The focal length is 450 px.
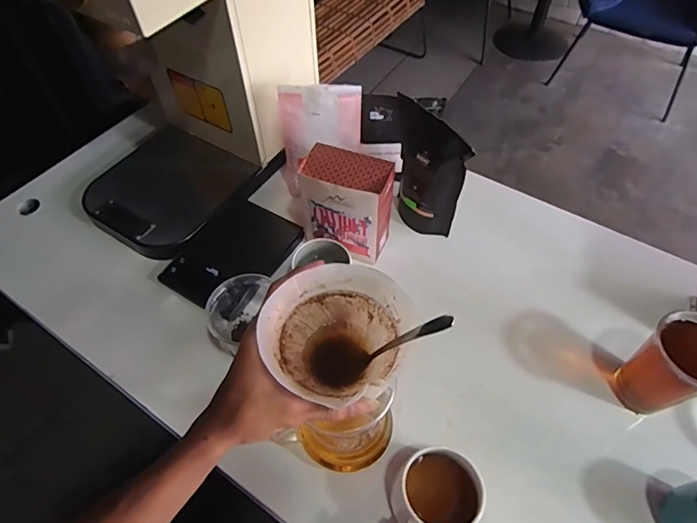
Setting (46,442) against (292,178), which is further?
(46,442)

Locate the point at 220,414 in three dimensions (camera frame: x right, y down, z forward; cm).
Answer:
(-10.0, 11.9, 34.8)

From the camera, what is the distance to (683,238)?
168.7 cm

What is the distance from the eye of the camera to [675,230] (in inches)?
67.58

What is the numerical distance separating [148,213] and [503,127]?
205.1cm

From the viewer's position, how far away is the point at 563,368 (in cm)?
56.7

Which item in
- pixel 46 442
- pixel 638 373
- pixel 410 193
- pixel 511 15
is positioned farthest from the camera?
pixel 511 15

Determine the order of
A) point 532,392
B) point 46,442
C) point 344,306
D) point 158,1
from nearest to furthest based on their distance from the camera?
point 344,306, point 158,1, point 532,392, point 46,442

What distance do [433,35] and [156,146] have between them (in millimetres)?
1977

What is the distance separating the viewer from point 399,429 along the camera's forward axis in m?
0.52

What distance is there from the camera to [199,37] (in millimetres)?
594

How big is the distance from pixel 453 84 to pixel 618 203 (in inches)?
40.09

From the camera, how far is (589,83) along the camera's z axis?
221.9 cm

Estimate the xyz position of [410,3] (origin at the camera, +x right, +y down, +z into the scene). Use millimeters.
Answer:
(280, -1158, 2006)

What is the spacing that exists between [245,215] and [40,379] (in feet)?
3.81

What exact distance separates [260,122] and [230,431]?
48.3cm

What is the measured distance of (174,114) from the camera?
74.7 cm

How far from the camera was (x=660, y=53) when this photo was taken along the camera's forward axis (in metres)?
2.22

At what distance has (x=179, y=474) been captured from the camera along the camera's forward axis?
34.4 centimetres

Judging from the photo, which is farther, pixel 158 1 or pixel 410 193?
pixel 410 193

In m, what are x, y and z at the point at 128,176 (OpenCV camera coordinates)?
(-0.358, -0.138, 0.726)

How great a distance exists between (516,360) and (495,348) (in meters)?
0.03

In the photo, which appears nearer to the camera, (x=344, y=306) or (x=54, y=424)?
(x=344, y=306)
